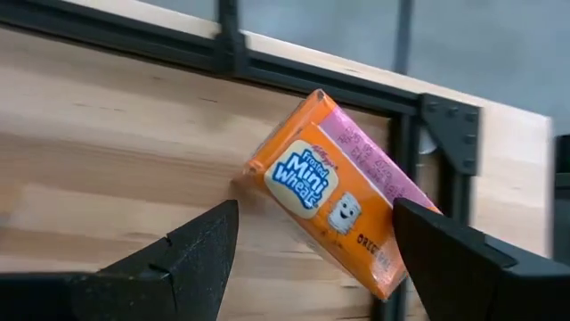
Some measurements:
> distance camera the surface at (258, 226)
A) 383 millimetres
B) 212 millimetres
B
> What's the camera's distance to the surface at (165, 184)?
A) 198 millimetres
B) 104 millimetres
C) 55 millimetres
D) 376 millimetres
A
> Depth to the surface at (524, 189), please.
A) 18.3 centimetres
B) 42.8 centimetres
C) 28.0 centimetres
C
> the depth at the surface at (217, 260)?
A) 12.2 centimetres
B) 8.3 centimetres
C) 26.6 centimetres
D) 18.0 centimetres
B
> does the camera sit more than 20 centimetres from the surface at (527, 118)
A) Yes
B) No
A
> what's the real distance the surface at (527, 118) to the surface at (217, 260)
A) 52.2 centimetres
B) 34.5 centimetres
B
